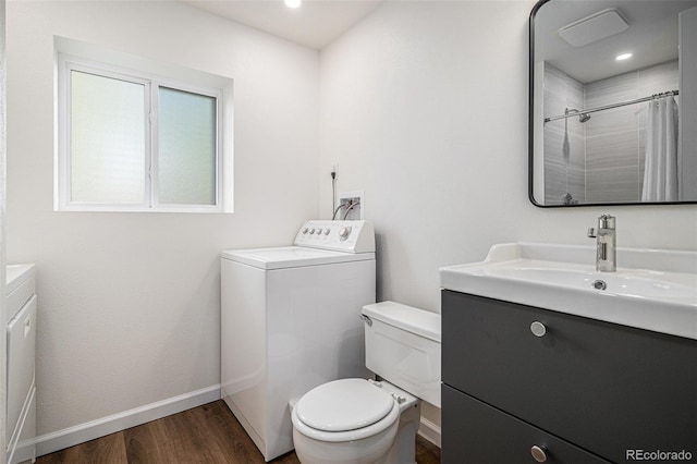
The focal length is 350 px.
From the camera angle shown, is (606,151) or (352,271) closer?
(606,151)

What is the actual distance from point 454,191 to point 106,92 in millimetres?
2023

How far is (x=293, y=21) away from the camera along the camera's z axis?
2203 mm

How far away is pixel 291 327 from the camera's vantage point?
1.66 metres

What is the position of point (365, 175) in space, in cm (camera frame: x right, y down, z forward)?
(11, -35, 218)

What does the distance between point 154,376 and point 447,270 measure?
179 centimetres

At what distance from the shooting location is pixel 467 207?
5.25ft

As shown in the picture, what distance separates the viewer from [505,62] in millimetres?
1463

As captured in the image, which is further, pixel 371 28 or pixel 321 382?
pixel 371 28

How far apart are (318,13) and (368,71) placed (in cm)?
47

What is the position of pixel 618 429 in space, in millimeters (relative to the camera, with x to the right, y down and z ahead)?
(602, 441, 771)

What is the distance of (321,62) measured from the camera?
2574 mm

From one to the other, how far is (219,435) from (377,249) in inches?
51.7

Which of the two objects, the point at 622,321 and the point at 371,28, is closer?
the point at 622,321

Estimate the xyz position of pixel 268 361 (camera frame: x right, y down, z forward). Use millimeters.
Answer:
(-371, 598, 1601)

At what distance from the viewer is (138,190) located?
2072mm

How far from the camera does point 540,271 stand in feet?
3.94

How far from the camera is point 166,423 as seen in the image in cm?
193

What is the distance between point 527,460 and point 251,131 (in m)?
2.17

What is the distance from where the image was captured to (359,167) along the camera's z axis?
7.27ft

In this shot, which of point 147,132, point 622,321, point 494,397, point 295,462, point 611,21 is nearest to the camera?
point 622,321

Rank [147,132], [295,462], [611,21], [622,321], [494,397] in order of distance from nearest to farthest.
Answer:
[622,321], [494,397], [611,21], [295,462], [147,132]

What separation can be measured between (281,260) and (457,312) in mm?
870
